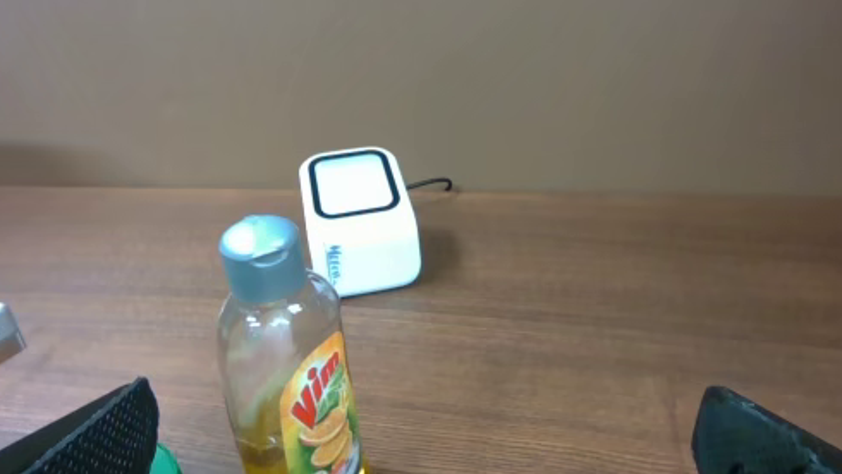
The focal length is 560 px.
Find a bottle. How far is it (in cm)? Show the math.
Location: (280, 330)
Endpoints: (223, 380), (345, 359)
Size in the image = √((345 - 223)² + (380 - 359)²) = 124 px
Real size ≈ 5.2 cm
Depth = focal length × real size / size in the image = 560 × 5.2 / 124 = 23.5 cm
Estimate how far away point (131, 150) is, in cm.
71.0
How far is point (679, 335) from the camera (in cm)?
39.1
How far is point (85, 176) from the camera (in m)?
0.743
